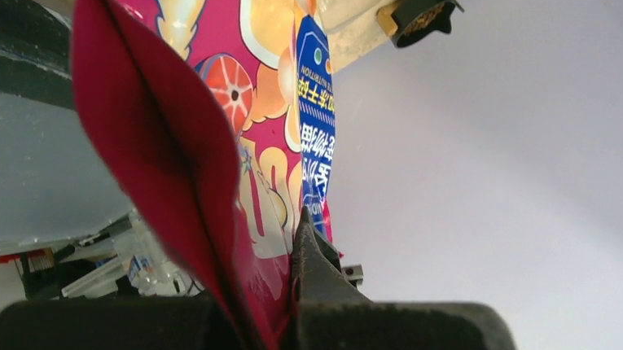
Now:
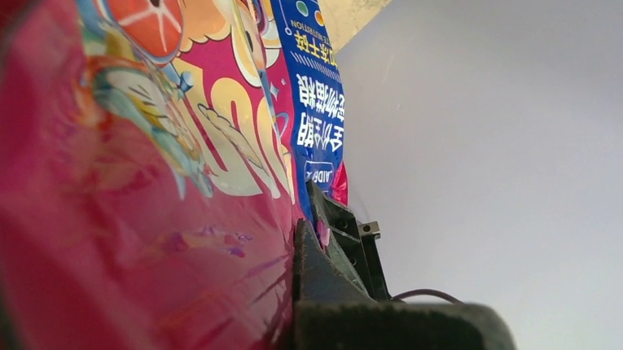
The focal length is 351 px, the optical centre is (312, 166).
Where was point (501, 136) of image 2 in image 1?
[442, 190]
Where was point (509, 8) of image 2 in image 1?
[465, 82]
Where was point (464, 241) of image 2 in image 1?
[396, 279]
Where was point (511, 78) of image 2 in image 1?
[458, 142]
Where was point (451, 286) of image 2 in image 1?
hidden
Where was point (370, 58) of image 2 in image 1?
[340, 98]
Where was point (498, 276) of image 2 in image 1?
hidden
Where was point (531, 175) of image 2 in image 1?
[461, 229]
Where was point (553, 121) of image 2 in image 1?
[486, 186]
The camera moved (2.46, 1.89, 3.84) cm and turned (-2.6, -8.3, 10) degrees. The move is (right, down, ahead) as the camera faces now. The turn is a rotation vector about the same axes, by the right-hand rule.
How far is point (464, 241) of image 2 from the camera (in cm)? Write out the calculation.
In image 1: (396, 279)
Lens distortion: small
Without the rotation = (396, 279) rotated by (2.6, 8.3, -10) degrees = (468, 246)
Parallax in y = 246 - 241 = 5 px, too small to triangulate
Estimated depth ≈ 69.1 cm
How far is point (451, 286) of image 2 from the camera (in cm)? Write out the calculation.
In image 1: hidden, so can't triangulate
Estimated depth ≈ 70.0 cm
